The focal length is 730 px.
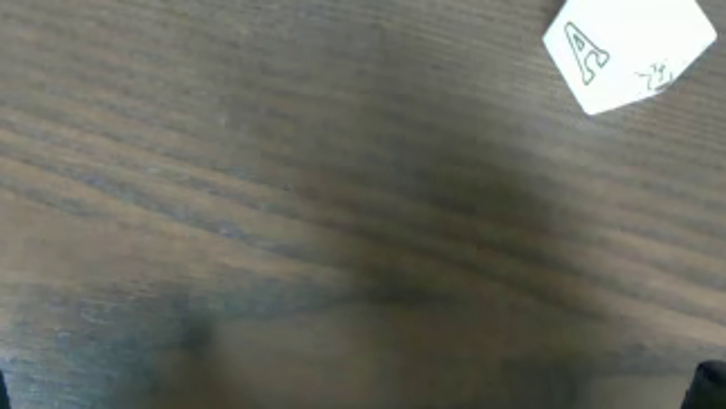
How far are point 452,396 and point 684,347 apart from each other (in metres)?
0.064

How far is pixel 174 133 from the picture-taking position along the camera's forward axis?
0.637 feet

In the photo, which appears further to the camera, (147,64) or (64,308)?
(147,64)

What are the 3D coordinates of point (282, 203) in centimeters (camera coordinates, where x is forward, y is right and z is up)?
(19.2, -2.1, 0.1)

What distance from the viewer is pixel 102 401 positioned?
0.167 meters

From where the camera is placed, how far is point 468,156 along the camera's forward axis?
0.207 m

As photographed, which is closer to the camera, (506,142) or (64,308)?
(64,308)

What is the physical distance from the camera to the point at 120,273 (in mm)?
178

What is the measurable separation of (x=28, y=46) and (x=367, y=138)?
0.098m

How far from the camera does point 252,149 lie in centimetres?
19.6

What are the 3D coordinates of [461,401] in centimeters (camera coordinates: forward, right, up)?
(18.0, 2.3, -4.7)

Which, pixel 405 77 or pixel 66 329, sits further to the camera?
pixel 405 77

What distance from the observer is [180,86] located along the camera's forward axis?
20.0cm

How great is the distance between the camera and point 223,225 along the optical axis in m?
0.187

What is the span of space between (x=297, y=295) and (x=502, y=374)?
2.12 inches

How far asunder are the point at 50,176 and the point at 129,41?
0.149 ft

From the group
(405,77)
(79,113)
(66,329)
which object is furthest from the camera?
(405,77)

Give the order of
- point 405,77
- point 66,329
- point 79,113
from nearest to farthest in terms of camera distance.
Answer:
point 66,329
point 79,113
point 405,77

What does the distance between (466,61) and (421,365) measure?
92 mm

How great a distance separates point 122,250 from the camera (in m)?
0.180

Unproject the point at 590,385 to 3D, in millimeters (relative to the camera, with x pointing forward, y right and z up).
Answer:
(187, 56, -44)

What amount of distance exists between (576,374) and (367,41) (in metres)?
0.108

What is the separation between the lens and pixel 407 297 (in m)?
0.188
